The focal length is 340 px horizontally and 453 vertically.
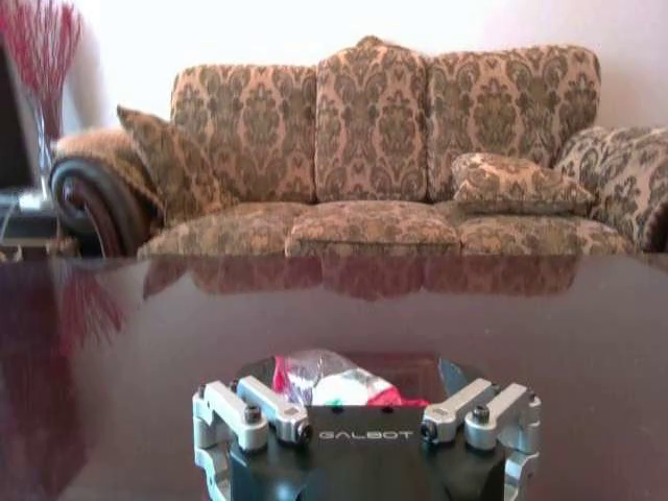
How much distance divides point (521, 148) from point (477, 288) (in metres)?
1.198

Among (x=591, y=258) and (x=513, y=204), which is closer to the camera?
(x=591, y=258)

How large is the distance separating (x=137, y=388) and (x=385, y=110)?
1450 mm

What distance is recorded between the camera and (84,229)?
1218mm

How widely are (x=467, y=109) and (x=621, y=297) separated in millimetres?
1183

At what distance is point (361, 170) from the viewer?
1.598 metres

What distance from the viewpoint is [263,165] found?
5.414ft

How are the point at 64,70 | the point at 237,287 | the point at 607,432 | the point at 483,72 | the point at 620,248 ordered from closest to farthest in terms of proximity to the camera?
1. the point at 607,432
2. the point at 237,287
3. the point at 620,248
4. the point at 483,72
5. the point at 64,70

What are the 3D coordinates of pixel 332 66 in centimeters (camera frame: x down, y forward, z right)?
(-68.6, 162.6, -2.0)

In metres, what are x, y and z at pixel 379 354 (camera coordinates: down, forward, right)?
(0.082, 0.380, 0.048)

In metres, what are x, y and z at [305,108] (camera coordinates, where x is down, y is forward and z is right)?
(-0.541, 1.645, -0.152)

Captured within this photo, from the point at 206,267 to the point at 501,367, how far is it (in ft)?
1.785

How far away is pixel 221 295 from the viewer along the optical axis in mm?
545

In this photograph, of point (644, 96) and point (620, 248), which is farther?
point (644, 96)

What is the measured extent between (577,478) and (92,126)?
253.4 cm

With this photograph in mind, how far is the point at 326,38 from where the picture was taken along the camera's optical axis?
1.839 metres

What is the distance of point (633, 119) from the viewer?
1.705 meters

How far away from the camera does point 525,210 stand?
115.4 centimetres

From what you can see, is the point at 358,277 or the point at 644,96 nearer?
the point at 358,277

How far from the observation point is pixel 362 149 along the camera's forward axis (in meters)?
1.596

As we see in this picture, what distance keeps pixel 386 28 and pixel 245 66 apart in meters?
0.755

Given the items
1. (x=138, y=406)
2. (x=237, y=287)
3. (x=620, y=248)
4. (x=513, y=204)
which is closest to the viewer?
(x=138, y=406)

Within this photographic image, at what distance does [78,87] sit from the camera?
2038 mm
